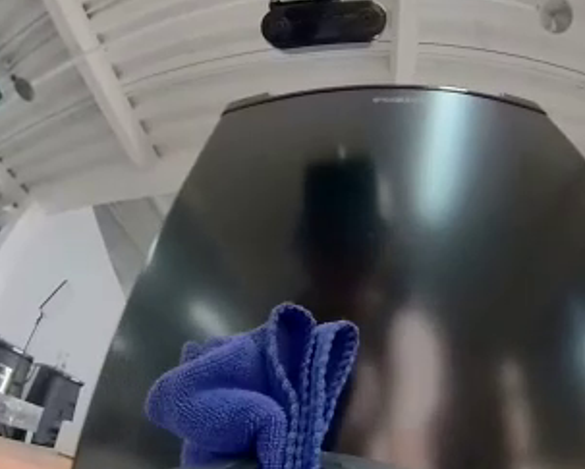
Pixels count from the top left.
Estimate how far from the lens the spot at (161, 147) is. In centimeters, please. Roughly 242.6 centimeters from the viewpoint.
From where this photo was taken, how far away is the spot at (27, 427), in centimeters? Somewhere near 113.1 centimeters.
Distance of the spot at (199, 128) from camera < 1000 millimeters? No.
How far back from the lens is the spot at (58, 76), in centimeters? Looks like 189.5 centimeters.
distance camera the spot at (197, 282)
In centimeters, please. Maybe 18.3 centimeters.
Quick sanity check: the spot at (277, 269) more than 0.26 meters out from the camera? No.
